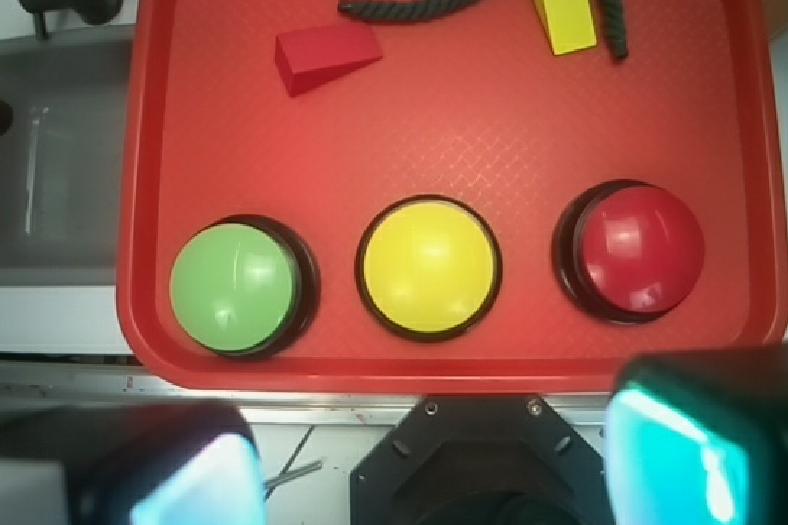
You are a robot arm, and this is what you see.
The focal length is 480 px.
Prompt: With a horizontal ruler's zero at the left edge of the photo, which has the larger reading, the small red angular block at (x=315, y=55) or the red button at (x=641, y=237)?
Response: the red button

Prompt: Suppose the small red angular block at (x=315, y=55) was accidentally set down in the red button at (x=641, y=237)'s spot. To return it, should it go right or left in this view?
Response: left

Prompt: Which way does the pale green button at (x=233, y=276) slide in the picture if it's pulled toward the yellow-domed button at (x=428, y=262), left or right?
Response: right

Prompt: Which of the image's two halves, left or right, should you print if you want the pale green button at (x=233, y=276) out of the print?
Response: right

